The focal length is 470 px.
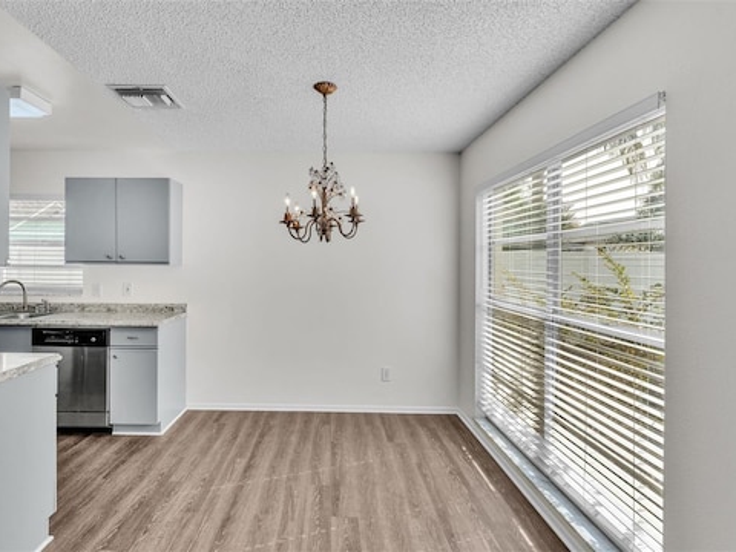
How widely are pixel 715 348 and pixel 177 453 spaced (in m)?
3.15

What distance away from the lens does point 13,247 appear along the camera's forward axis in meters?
4.13

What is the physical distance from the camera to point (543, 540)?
239 centimetres

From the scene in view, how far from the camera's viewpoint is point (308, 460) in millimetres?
3203

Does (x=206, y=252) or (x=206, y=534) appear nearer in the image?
(x=206, y=534)

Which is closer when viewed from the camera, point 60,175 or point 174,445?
point 174,445

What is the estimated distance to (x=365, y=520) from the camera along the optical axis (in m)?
2.49

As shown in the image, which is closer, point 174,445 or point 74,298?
point 174,445

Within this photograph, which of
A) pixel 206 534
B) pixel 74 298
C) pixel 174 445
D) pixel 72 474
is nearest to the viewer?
pixel 206 534

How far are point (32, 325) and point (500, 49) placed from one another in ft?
12.2

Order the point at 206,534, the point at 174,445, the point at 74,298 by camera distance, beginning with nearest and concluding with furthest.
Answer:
the point at 206,534
the point at 174,445
the point at 74,298

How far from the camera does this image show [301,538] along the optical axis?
2287mm

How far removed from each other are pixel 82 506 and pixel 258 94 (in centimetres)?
261

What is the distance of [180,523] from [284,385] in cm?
201

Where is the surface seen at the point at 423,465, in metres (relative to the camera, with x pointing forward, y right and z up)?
(3.22, 0.37, -1.28)

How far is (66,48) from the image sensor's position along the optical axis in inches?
86.3

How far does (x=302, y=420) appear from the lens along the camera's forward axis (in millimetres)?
4049

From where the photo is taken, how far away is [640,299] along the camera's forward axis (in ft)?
6.54

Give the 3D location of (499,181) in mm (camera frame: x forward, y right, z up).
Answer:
(3399, 905, 661)

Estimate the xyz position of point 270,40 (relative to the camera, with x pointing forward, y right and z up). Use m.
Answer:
(2.17, -0.46, 1.11)

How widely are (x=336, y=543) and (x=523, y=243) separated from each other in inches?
83.0

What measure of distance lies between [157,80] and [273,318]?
91.5 inches

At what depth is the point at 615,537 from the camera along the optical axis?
213 centimetres
